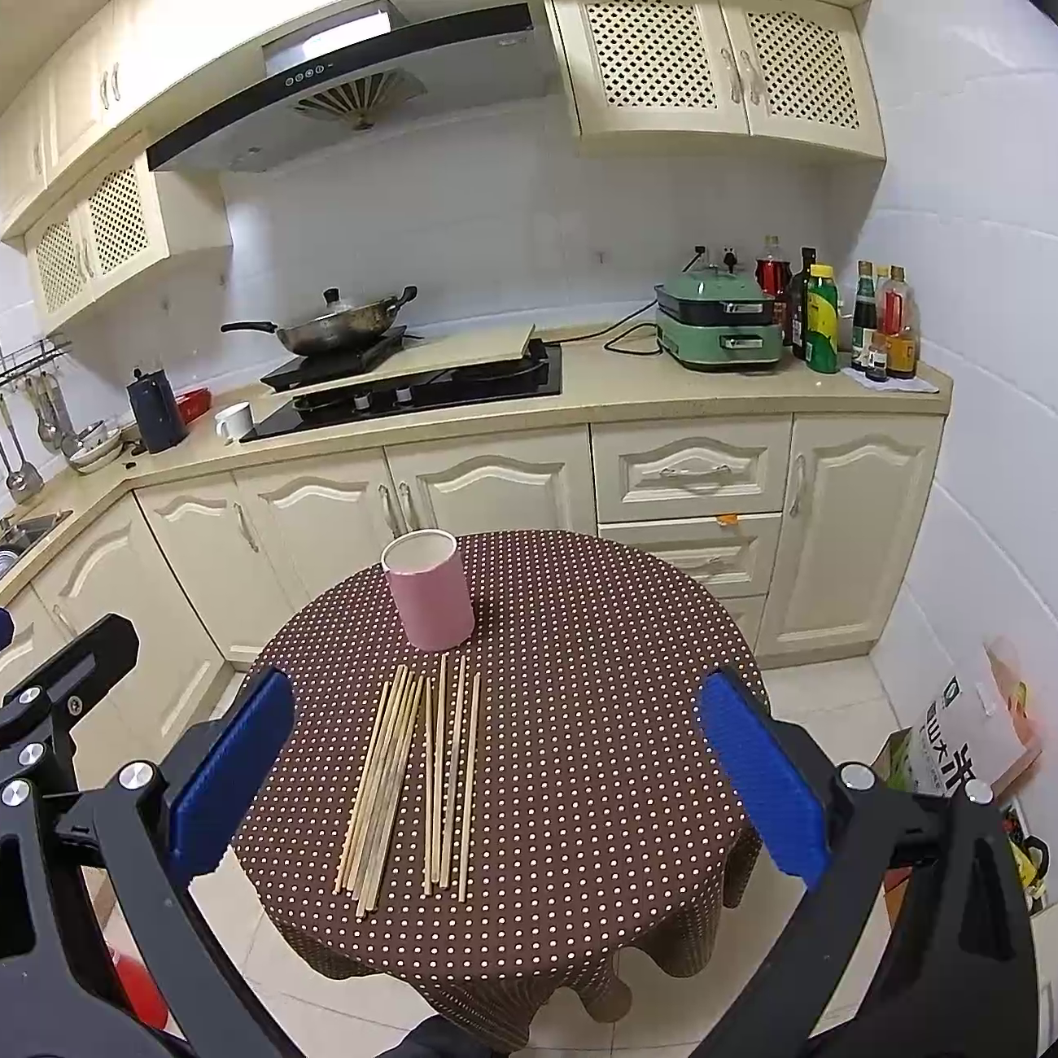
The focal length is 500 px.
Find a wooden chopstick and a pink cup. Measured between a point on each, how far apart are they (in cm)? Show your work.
Wooden chopstick: pixel (475, 710), depth: about 45.0 cm
Pink cup: pixel (412, 582), depth: about 48.0 cm
Difference across the image: about 13.4 cm
Depth difference = 48.0 - 45.0 = 3.0 cm
Distance = sqrt(difference across the image^2 + depth difference^2) = sqrt(13.4^2 + 3.0^2) = 13.7 cm
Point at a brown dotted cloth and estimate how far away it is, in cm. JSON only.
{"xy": [610, 832], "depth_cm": 32.4}
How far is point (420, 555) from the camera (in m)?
0.542
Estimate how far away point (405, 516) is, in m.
1.045
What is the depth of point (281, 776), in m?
0.409
